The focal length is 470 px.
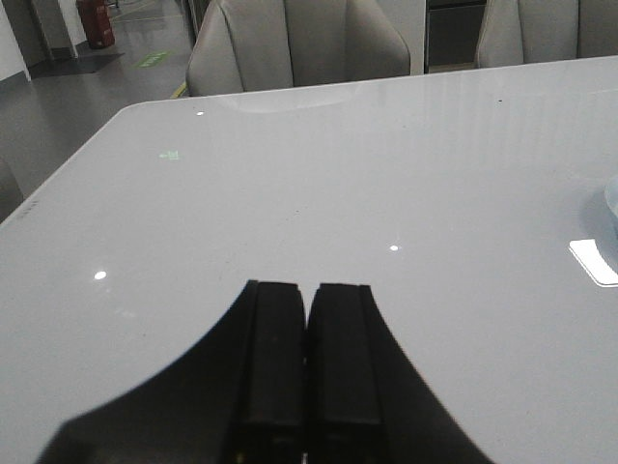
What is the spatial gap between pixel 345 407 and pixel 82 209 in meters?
0.533

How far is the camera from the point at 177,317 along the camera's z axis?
1.190 feet

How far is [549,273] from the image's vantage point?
36.6 centimetres

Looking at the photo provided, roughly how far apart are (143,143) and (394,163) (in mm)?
376

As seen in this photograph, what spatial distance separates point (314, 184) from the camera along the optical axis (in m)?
0.537

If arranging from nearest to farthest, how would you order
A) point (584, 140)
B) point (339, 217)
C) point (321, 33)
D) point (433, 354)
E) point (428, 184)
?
point (433, 354) < point (339, 217) < point (428, 184) < point (584, 140) < point (321, 33)

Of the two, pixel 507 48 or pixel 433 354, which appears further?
pixel 507 48

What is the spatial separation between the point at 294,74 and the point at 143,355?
3.057 ft

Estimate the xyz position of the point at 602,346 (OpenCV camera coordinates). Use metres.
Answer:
(0.184, 0.086, 0.301)

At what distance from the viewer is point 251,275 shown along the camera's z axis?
1.311 ft

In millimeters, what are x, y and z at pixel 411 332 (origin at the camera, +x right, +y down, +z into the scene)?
(70, 84, 327)

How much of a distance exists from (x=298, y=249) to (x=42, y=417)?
224 mm

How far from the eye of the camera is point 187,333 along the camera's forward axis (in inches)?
13.62

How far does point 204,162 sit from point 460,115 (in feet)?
1.193

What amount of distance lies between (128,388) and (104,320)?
7.7 centimetres

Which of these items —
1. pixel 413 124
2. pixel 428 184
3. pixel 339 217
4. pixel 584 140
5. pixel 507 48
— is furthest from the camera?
pixel 507 48

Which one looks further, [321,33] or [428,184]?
[321,33]

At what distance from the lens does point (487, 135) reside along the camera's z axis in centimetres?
60.3

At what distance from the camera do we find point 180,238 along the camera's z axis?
1.518 ft

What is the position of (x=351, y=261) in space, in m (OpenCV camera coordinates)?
(0.036, 0.043, 0.403)

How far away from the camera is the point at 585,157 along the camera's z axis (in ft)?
1.726

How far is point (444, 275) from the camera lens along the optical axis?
37.5 cm

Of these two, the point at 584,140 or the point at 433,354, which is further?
the point at 584,140
